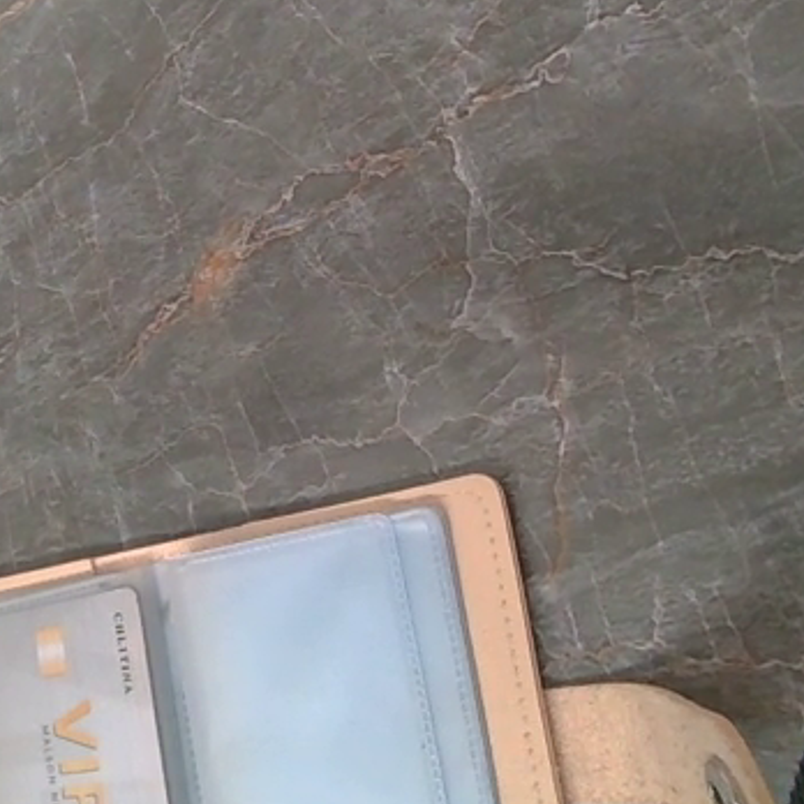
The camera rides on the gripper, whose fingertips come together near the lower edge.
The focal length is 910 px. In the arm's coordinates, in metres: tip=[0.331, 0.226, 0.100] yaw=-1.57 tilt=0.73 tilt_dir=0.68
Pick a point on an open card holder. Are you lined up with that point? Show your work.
Open card holder: pixel (488, 622)
Where the gripper would land, going straight down: (564, 680)
Error right in the image ≈ -0.013 m
Error up in the image ≈ 0.010 m
Image right, in the arm's axes = (cos(yaw), sin(yaw)) = (cos(-1.57), sin(-1.57)) = (0.001, -1.000)
Image up, in the arm's axes = (-sin(yaw), cos(yaw)) = (1.000, 0.001)
Move = error right × image right + error up × image up = -0.013 × (0.001, -1.000) + 0.010 × (1.000, 0.001) = (0.010, 0.013) m
Target = tip + move = (0.331, 0.226) + (0.010, 0.013) = (0.341, 0.239) m
Length of the move = √(0.010² + 0.013²) = 0.016 m
Lined up (within 0.02 m)? 0.016 < 0.02, so yes
